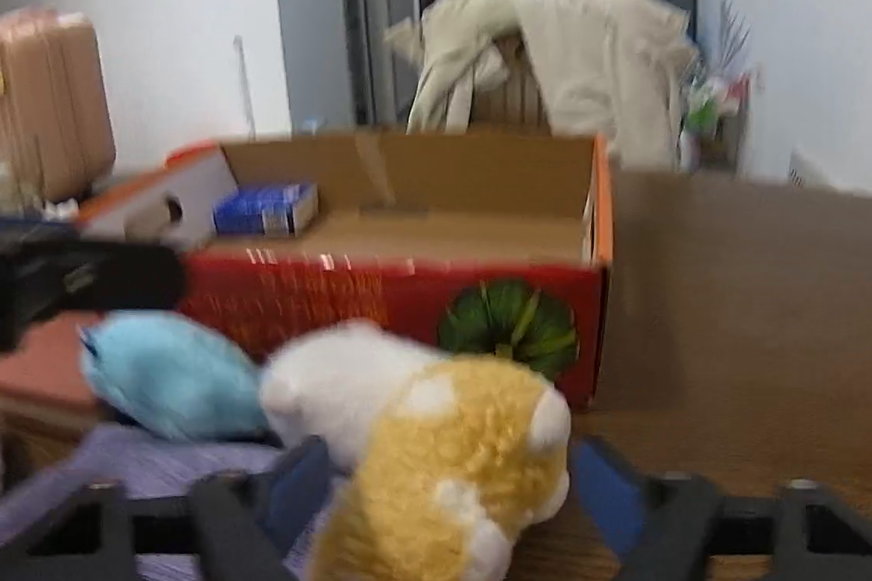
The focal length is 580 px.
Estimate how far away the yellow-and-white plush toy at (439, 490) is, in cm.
16.6
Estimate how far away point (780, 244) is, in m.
0.394
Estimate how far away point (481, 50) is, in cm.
101.0
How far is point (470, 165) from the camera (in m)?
0.439
